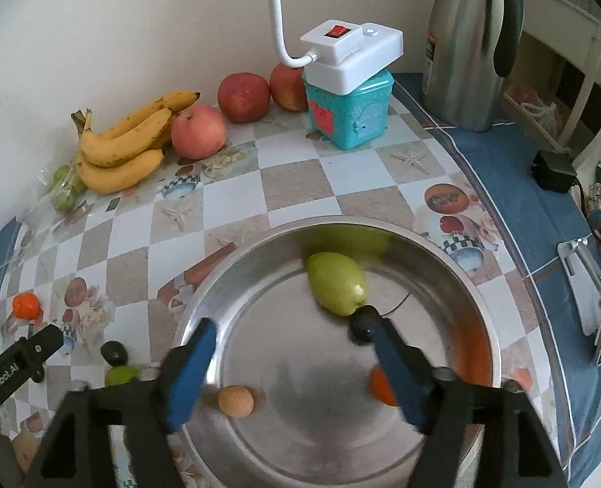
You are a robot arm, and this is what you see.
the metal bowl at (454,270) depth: 17 cm
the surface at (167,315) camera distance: 21 cm
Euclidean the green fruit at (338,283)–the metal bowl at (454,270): 9 cm
